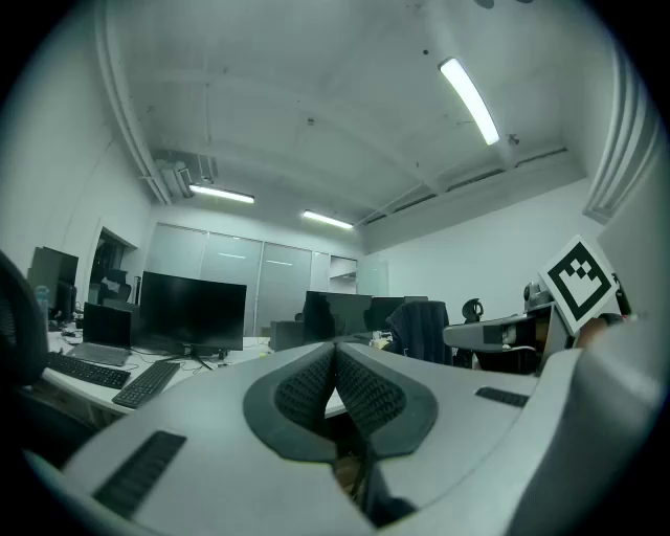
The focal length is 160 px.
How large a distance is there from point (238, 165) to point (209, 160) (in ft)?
1.983

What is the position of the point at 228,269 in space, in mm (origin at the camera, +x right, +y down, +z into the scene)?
(-2264, 100, 3052)

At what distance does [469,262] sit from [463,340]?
11.142ft

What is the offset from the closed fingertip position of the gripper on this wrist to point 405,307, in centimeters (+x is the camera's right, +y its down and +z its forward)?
(29.3, 12.6, 52.0)

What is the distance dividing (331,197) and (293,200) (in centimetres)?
106.2

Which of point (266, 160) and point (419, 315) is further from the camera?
point (266, 160)

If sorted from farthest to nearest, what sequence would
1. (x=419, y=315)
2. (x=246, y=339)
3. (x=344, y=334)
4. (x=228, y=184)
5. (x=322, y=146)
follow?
(x=228, y=184), (x=322, y=146), (x=246, y=339), (x=344, y=334), (x=419, y=315)

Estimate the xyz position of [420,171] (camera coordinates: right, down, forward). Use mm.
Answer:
(1707, -1870, 2680)

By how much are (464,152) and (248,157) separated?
413.0cm

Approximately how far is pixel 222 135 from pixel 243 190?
1.552 meters

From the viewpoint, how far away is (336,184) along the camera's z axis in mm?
3558

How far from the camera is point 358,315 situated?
1233 mm

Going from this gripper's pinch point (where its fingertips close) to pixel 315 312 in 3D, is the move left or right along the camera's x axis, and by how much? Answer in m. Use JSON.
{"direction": "left", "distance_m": 0.133}

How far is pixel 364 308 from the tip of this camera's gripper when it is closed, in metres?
1.241

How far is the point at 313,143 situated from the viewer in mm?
2470

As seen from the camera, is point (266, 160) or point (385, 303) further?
point (266, 160)

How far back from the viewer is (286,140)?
2.357m

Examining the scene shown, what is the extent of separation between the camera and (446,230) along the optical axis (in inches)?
119.43

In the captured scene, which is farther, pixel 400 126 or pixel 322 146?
pixel 322 146

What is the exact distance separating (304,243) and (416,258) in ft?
9.370

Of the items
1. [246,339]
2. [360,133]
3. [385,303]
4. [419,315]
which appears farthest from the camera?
[360,133]

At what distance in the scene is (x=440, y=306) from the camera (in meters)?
0.641

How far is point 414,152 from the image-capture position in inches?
95.94

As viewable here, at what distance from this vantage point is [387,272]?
4.233 meters

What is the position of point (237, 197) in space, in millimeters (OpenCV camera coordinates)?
(-1863, -1297, 2644)

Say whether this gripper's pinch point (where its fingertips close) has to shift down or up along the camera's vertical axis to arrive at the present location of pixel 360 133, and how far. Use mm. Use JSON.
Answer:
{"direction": "up", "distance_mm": 2113}

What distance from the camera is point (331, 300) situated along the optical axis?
1.110 metres
